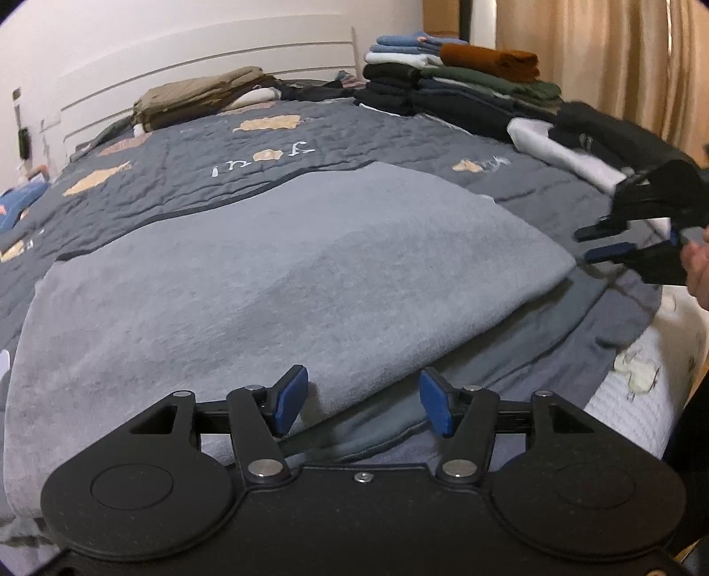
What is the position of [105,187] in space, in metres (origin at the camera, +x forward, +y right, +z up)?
(0.557, -0.589, 0.240)

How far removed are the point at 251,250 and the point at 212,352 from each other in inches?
4.24

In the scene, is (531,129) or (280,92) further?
(280,92)

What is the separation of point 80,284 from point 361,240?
0.898ft

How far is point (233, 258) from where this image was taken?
255 mm

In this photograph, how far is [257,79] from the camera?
1.340m

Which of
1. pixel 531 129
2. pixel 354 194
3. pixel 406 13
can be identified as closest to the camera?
pixel 354 194

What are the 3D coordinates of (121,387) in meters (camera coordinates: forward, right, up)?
(0.156, -0.147, -0.058)

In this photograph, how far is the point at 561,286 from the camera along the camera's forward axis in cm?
26.4

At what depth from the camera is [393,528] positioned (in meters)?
0.046

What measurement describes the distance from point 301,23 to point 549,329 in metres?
2.044

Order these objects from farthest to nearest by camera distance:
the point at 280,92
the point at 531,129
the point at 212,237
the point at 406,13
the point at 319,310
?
1. the point at 406,13
2. the point at 280,92
3. the point at 531,129
4. the point at 212,237
5. the point at 319,310

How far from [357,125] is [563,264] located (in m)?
0.660

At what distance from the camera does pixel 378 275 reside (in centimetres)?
23.2

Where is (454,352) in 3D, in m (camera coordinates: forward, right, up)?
(0.207, 0.059, -0.039)

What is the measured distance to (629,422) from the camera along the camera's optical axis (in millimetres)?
168

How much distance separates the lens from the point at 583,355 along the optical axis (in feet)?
0.701

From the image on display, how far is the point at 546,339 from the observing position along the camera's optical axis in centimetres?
22.3

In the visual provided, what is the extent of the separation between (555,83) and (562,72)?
76 mm

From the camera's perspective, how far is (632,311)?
0.246 meters

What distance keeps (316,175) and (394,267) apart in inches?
8.71

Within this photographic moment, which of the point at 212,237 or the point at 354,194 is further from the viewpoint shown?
the point at 354,194

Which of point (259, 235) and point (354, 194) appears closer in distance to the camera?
point (259, 235)
